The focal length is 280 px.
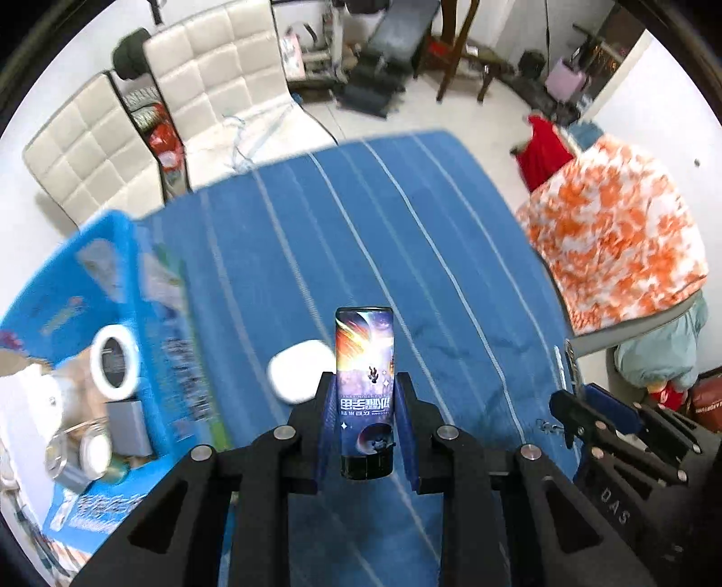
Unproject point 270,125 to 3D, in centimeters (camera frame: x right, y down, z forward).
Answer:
(-28.7, -55.5, 68.0)

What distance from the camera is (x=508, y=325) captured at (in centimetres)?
26.0

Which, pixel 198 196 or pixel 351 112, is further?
pixel 351 112

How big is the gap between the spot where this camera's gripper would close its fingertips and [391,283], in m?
0.143

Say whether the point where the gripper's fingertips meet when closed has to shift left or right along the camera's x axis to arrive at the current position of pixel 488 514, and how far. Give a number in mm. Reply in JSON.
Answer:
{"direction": "right", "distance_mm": 28}

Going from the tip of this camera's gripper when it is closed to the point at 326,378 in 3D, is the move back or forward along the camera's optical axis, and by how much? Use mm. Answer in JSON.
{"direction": "back", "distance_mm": 19}

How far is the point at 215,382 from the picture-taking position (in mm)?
222

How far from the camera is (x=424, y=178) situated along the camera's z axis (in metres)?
0.294

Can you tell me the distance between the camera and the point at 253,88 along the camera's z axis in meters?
0.641

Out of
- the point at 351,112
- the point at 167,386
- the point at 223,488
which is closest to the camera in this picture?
the point at 223,488

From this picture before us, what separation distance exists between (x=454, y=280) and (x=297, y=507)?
267mm

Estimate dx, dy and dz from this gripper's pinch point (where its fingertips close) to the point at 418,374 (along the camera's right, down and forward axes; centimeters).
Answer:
(5.0, 2.6, 11.1)

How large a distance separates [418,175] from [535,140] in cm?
132.9

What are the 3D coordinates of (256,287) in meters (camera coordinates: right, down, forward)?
(-0.101, -0.018, 0.247)

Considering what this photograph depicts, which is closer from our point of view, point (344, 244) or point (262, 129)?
point (344, 244)

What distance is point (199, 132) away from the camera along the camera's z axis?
2.153 ft

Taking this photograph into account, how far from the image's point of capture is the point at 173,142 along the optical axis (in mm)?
953

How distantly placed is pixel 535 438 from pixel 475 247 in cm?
22.1

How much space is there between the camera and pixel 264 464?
6.2cm

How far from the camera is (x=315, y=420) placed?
0.086 metres

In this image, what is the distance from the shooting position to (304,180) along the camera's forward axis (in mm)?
280

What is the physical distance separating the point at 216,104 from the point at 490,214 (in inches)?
34.88

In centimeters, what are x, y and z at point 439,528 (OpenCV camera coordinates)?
(7.5, 22.1, 20.2)

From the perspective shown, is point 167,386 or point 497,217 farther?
point 497,217

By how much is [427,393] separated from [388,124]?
150.5 centimetres

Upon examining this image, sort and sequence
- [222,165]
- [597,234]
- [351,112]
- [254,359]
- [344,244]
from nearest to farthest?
1. [254,359]
2. [344,244]
3. [597,234]
4. [222,165]
5. [351,112]

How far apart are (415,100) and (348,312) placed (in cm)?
183.9
